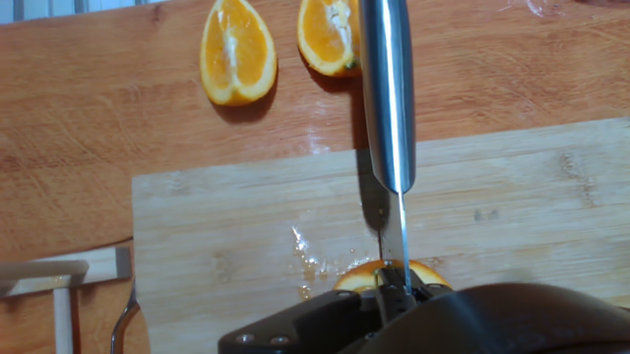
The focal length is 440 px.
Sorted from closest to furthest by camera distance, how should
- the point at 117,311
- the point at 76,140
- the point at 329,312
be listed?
the point at 329,312 → the point at 117,311 → the point at 76,140

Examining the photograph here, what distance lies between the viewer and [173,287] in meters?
0.270

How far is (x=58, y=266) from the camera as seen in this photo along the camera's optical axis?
245 millimetres

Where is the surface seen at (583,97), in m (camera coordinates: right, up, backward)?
(0.180, 0.056, -0.307)

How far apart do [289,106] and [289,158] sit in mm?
46

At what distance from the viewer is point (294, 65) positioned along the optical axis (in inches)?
12.41

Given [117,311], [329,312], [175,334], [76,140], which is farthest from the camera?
[76,140]

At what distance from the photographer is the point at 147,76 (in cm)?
31.5

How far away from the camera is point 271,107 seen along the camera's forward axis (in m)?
0.310

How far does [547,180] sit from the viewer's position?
10.96 inches

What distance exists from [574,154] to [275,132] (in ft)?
0.634

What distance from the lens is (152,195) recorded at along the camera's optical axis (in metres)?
0.280

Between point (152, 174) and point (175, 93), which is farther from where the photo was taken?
point (175, 93)

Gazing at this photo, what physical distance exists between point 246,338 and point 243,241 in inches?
6.41

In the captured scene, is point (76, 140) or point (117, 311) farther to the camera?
point (76, 140)

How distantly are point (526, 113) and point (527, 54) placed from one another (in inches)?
1.72

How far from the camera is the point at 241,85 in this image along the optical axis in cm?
27.5

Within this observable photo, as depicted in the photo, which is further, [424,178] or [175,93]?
[175,93]

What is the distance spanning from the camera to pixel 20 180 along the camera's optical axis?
0.992 ft

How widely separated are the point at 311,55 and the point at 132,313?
0.202 meters

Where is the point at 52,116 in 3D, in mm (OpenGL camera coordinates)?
(-187, 43, -311)

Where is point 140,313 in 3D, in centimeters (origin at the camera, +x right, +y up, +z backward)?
(-11.5, -8.5, -28.4)

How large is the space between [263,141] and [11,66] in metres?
0.190
